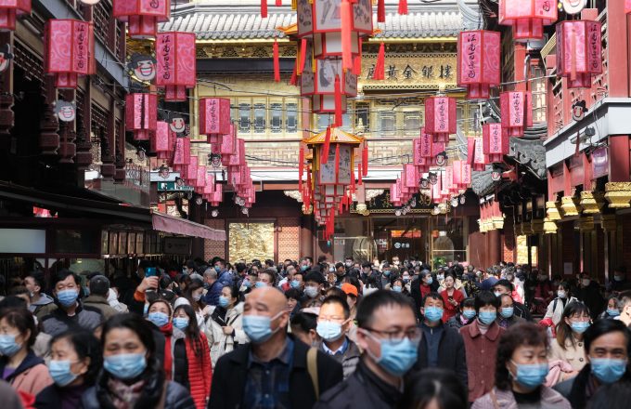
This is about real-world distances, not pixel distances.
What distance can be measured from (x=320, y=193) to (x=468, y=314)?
18.5 metres

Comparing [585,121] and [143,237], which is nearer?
[585,121]

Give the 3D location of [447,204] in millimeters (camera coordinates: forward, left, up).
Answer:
(45906, -5650, 20)

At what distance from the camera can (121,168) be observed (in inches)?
1016

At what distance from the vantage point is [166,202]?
1828 inches

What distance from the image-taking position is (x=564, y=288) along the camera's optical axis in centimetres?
1952

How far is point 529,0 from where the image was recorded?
1479cm

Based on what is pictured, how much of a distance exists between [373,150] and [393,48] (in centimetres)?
430

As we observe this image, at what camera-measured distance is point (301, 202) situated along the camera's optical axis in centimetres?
4675

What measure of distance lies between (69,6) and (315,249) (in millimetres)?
29617

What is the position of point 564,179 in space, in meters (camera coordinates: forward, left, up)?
(24.77, -5.74, 0.57)

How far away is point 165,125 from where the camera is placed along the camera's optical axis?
28.2 m

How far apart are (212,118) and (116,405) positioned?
21.0m

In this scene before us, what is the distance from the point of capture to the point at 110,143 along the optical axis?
24594 millimetres

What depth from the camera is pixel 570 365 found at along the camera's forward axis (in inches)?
345

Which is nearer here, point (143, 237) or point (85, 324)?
point (85, 324)

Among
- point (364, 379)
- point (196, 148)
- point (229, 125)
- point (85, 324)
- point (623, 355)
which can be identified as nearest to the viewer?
point (364, 379)

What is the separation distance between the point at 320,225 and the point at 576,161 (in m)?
24.7

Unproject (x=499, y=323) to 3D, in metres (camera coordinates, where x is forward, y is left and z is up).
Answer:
(11.61, -1.99, -1.28)

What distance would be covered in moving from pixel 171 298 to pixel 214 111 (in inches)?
551

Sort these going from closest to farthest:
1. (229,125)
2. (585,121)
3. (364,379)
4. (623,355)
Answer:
(364,379), (623,355), (585,121), (229,125)

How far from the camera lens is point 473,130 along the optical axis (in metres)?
44.6

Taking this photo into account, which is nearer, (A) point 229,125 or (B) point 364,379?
(B) point 364,379
